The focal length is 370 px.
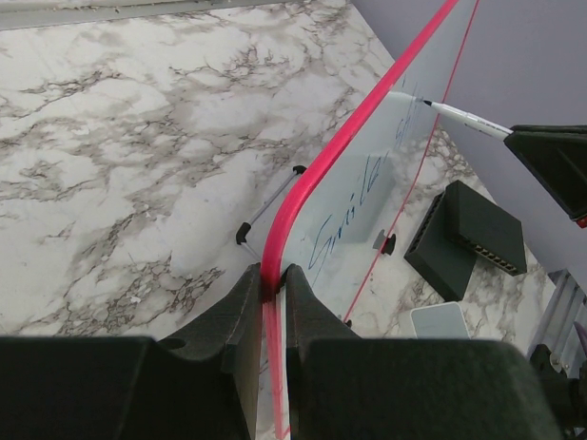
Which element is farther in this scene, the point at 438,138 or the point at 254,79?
the point at 438,138

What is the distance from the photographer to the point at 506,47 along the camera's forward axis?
623 millimetres

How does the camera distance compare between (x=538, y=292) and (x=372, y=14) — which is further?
(x=372, y=14)

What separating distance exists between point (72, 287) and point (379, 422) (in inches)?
13.58

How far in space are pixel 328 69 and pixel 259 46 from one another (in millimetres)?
124

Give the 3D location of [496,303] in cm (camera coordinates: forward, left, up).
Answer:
(59.2, -32.5, -13.4)

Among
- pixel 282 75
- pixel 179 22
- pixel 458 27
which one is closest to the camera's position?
pixel 458 27

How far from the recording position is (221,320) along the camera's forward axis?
0.289 feet

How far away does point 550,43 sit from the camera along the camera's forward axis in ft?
1.918

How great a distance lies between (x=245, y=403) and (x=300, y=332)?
0.020 metres

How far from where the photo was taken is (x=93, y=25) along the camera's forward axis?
42.0 centimetres

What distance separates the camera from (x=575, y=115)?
0.602 m

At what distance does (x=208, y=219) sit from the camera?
1.303ft

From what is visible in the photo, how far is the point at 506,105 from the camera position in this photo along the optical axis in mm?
660

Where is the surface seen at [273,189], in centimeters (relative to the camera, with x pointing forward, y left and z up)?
(45.6, 2.4, 3.7)

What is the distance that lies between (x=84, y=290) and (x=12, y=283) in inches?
2.00

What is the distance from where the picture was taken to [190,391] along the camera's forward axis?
0.159 feet

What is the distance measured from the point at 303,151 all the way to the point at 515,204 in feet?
1.553

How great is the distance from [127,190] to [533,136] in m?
0.360

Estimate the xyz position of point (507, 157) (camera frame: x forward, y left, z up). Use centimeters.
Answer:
(69.3, -39.9, 11.7)

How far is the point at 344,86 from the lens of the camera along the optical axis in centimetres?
61.3

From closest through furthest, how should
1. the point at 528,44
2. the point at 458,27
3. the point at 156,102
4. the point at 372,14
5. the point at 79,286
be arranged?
the point at 458,27, the point at 79,286, the point at 156,102, the point at 528,44, the point at 372,14

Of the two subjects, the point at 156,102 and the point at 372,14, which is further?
the point at 372,14
